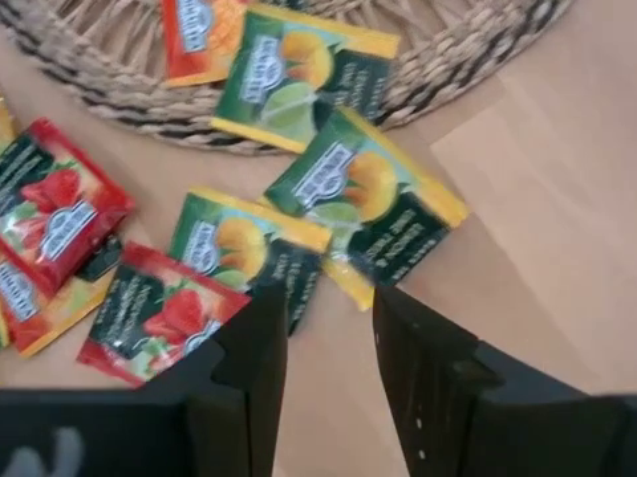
### Need the brand label at (263, 73)'s length. I need it in centimetres. No need to be exact.
approx. 3cm

### how wide would u say the brand label at (263, 73) is
I need it in centimetres. No need to be exact.
approx. 2cm

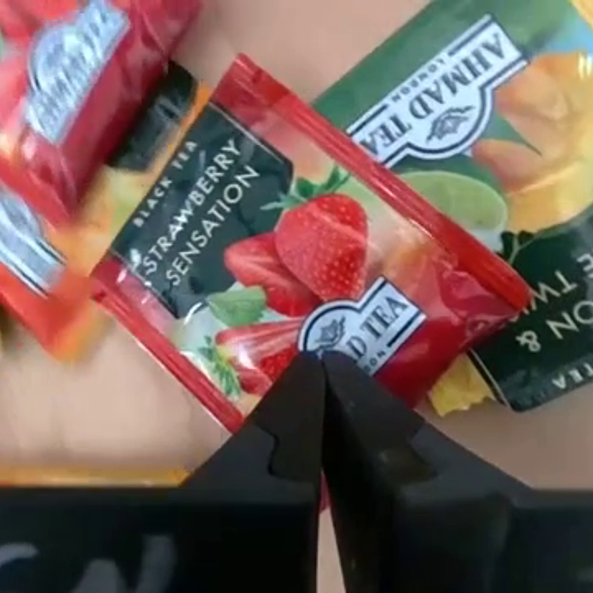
### how wide would u say the red strawberry sachet at (282, 256) is
I need it in centimetres. No need to be exact.
approx. 7cm

